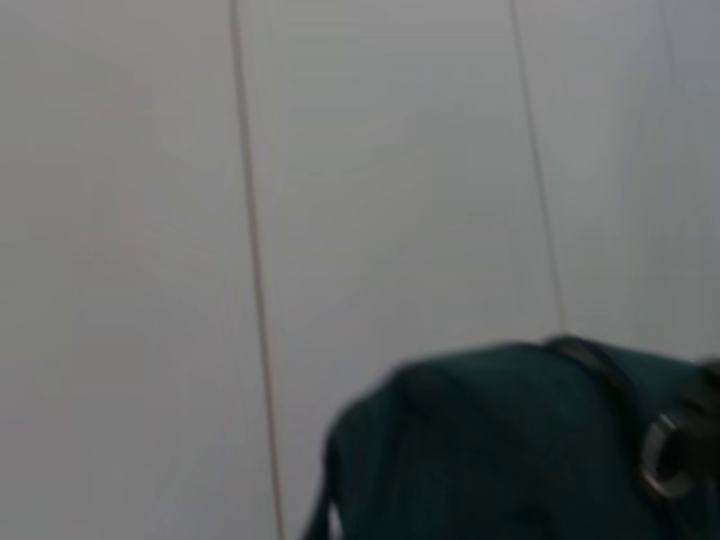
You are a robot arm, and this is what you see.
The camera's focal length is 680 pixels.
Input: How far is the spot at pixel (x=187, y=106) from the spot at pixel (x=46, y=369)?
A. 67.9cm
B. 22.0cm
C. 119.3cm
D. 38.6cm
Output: B
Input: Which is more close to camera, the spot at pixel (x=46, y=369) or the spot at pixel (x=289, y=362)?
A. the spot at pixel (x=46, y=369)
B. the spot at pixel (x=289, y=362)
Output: A
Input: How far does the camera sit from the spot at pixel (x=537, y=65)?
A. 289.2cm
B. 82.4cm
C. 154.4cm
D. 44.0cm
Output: B
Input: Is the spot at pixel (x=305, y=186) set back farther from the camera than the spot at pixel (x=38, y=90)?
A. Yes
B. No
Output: A
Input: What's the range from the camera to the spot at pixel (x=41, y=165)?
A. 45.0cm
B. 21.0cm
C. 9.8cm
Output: A
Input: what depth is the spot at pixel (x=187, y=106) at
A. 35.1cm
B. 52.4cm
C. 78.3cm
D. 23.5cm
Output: B
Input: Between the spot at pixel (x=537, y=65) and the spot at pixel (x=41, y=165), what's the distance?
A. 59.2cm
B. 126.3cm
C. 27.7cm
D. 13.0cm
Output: A
